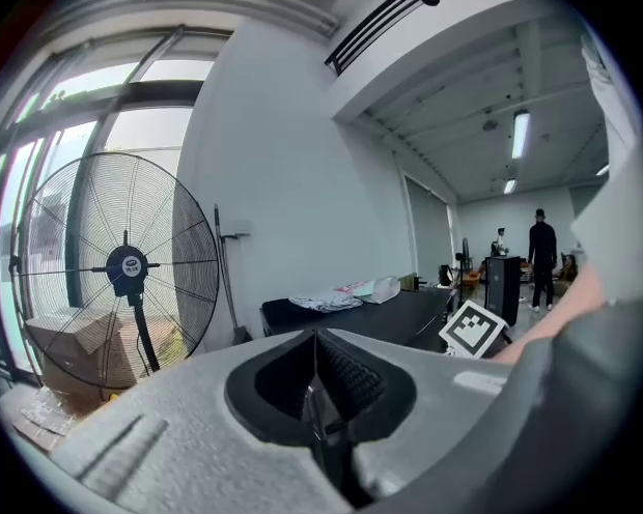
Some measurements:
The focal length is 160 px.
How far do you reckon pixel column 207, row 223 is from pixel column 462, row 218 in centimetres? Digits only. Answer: 618.0
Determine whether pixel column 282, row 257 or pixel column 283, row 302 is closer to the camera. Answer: pixel column 283, row 302
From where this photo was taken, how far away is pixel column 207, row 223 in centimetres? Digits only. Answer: 69.4
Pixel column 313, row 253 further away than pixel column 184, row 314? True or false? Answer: true
